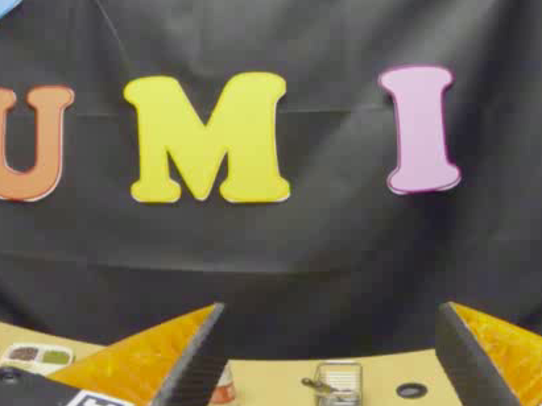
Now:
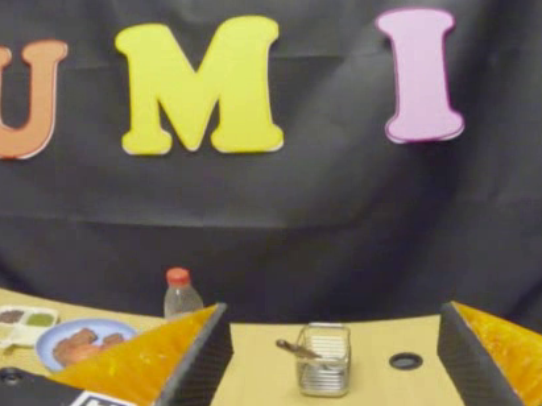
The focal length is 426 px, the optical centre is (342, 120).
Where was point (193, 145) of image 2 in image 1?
[202, 195]
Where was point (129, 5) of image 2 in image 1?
[137, 54]
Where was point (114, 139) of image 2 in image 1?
[122, 187]
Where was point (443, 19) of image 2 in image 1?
[443, 75]
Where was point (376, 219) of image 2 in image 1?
[377, 263]
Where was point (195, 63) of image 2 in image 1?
[204, 117]
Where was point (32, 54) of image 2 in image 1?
[37, 99]
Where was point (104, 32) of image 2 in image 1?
[112, 80]
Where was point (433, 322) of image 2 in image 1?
[433, 356]
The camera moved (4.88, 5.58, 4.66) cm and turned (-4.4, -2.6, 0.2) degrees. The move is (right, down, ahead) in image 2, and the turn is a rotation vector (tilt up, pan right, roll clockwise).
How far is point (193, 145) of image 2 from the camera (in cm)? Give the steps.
Match in image 1: (202, 195)
Lens distortion: too large to triangulate
Depth ~ 84.6 cm
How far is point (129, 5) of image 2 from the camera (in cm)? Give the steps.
Match in image 1: (137, 54)
Lens distortion: too large to triangulate
Depth ~ 82.1 cm
